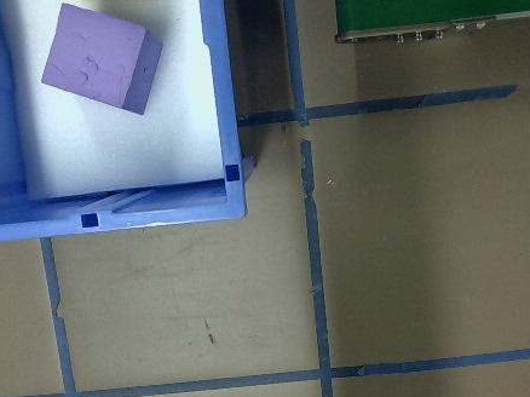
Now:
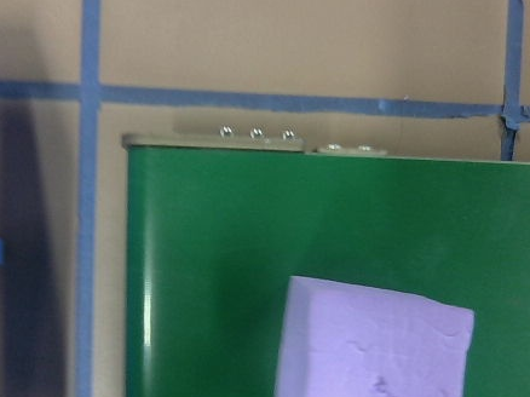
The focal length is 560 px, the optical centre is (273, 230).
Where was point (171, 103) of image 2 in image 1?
out of view
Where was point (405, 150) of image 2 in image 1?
out of view
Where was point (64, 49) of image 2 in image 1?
out of view
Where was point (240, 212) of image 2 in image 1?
out of view
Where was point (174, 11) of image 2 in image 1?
out of view
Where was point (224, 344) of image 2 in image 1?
out of view
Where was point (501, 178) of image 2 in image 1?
out of view
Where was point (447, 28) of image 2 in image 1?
out of view
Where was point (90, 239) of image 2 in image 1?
out of view
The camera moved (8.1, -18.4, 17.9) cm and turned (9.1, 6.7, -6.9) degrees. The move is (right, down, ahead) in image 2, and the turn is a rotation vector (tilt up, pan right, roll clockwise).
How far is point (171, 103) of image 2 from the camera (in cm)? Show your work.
In image 1: out of view, so can't triangulate
Depth ~ 31.3 cm
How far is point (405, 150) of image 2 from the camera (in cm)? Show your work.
In image 1: out of view, so can't triangulate
Depth ~ 32.4 cm
